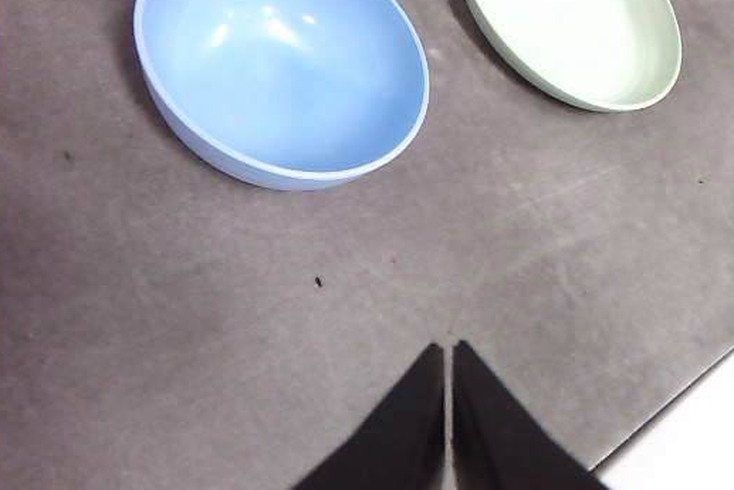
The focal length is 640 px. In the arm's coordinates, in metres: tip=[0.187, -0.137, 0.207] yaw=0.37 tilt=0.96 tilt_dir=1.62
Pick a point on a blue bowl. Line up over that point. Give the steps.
Blue bowl: at (283, 60)
Going straight down, the gripper lands at: (263, 487)
Error right in the image ≈ -0.025 m (measured parallel to the ground, though from here the point appears right of the landing spot)
Error up in the image ≈ 0.207 m
Image right, in the arm's axes = (cos(yaw), sin(yaw)) = (cos(0.37), sin(0.37)) = (0.932, 0.362)
Image up, in the arm's axes = (-sin(yaw), cos(yaw)) = (-0.362, 0.932)
Move = error right × image right + error up × image up = -0.025 × (0.932, 0.362) + 0.207 × (-0.362, 0.932) = (-0.098, 0.184) m
Goal = tip + move = (0.187, -0.137) + (-0.098, 0.184) = (0.089, 0.047) m
Distance to move = √((-0.098)² + 0.184²) = 0.208 m
Lined up before the move (within 0.02 m)? 0.208 ≥ 0.02, so no
